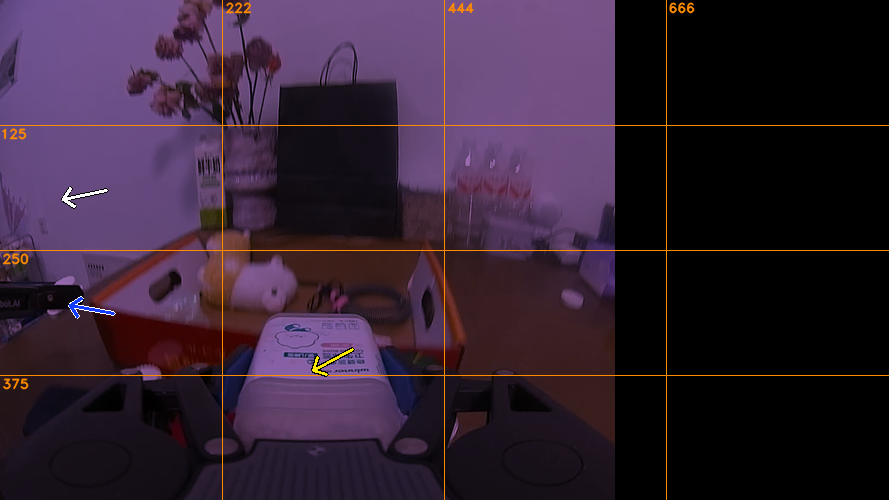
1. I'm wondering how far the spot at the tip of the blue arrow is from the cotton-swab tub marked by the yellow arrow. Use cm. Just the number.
18.3
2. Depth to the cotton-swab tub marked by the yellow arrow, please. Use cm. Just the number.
9.9
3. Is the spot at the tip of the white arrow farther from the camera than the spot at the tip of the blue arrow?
yep
